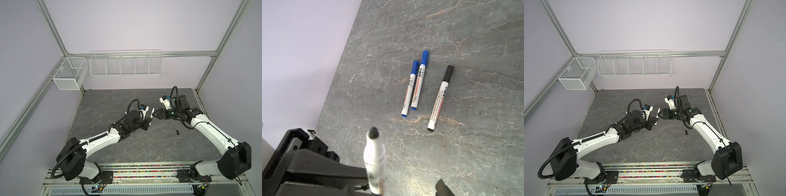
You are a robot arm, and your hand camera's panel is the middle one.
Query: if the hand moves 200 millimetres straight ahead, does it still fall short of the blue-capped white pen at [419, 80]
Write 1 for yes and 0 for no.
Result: 1
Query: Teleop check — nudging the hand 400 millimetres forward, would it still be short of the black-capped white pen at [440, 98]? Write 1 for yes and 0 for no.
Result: 0
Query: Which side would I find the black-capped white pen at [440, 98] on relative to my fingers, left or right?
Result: Right
